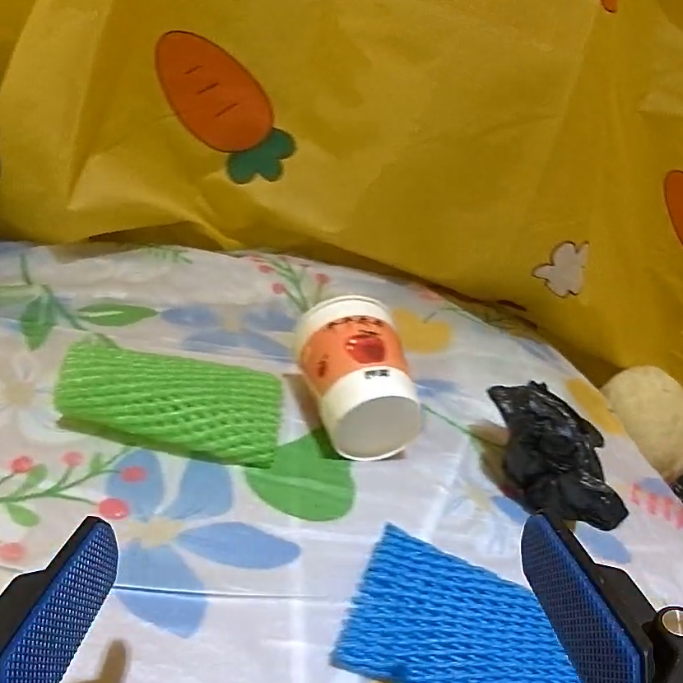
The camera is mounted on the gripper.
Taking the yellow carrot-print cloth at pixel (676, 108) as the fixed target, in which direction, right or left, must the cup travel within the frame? Right
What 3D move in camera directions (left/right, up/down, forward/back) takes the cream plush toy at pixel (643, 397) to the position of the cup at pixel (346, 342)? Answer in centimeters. Left 33.1 cm / up 3.9 cm / back 16.9 cm
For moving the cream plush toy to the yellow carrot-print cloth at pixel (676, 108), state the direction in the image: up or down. Up
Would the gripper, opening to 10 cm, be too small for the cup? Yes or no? No
